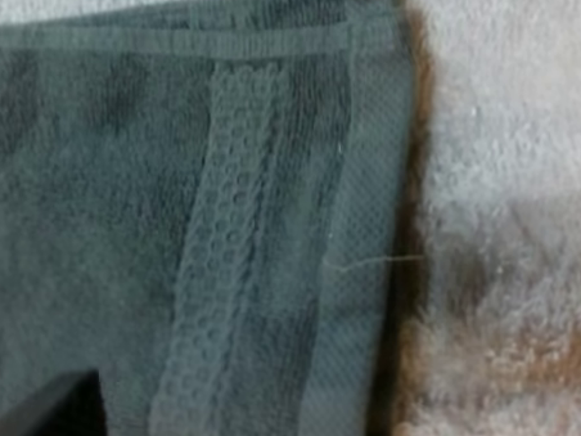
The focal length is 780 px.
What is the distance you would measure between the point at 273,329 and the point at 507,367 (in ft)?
0.23

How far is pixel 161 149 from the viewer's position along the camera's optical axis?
0.27m

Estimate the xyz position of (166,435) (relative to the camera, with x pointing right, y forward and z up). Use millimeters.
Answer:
(-40, 254, -70)

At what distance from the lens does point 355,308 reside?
0.22 meters

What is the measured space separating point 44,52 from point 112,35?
1.29 inches

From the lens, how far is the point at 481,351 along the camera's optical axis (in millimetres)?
215

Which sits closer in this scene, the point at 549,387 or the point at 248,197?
the point at 549,387

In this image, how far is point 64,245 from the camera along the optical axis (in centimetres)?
28.9

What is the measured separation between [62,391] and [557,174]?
153 millimetres

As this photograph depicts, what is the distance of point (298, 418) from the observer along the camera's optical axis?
8.98 inches

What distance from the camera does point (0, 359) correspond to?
0.30m

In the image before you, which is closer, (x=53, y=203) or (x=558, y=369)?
(x=558, y=369)

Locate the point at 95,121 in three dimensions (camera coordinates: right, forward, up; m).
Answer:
(-0.070, 0.285, 0.035)

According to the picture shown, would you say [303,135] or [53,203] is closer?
[303,135]

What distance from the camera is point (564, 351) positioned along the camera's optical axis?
0.20 metres

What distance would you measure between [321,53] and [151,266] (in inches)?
3.60

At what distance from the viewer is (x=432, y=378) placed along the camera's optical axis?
221mm

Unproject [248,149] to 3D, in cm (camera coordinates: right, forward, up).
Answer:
(-1.3, 25.2, 2.2)

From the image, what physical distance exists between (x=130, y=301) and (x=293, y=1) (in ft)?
0.38

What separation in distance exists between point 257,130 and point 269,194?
0.069 feet

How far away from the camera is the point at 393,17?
23.1cm
